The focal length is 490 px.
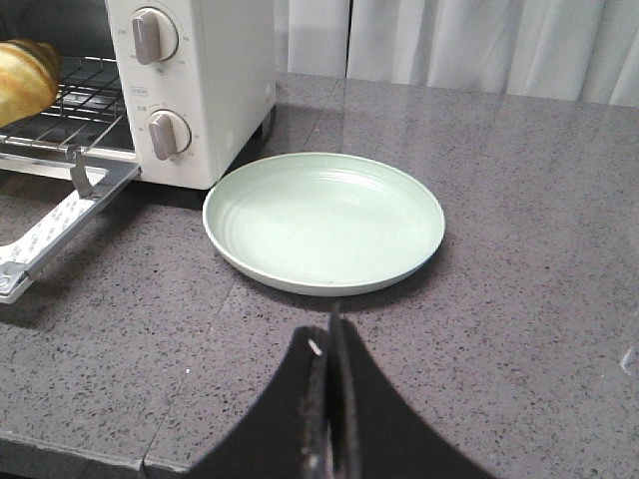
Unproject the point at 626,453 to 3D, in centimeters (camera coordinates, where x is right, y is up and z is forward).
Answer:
(16.7, -12.2, 26.6)

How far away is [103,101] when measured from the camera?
55.0 centimetres

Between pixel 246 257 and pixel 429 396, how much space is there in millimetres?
167

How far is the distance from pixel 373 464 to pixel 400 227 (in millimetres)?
366

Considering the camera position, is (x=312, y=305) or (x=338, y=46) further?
(x=338, y=46)

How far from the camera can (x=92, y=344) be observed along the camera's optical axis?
31.4 cm

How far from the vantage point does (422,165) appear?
53.3 cm

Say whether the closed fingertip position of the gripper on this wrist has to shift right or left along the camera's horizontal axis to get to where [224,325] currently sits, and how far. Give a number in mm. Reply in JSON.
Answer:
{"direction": "left", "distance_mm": 65}

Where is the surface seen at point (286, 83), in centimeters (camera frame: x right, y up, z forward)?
(-4.4, 21.2, 72.3)

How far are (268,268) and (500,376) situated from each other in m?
0.17

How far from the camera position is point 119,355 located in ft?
1.01

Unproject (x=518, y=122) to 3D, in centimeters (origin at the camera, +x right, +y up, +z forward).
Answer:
(26.1, 13.6, 63.8)

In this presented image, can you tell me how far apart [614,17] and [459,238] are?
44.1 centimetres

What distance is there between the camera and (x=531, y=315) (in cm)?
35.0

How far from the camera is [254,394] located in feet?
0.94

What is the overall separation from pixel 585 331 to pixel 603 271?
78mm

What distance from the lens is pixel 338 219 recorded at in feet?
1.42

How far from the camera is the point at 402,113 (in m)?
0.65

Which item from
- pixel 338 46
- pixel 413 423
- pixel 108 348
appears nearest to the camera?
pixel 413 423

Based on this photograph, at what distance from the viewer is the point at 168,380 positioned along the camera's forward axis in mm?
294

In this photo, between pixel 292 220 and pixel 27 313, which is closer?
pixel 27 313

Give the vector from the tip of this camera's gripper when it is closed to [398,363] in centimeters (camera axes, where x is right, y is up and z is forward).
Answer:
(4.9, -5.4, 19.4)

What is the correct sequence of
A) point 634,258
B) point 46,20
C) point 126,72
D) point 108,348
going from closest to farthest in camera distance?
point 108,348
point 126,72
point 634,258
point 46,20

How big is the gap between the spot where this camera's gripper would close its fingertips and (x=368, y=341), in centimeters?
21.5

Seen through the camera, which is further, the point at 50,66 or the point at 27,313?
the point at 50,66

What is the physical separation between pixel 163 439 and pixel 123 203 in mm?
246

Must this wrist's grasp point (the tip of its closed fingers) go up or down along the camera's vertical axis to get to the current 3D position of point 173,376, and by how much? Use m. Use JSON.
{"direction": "down", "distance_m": 0.057}
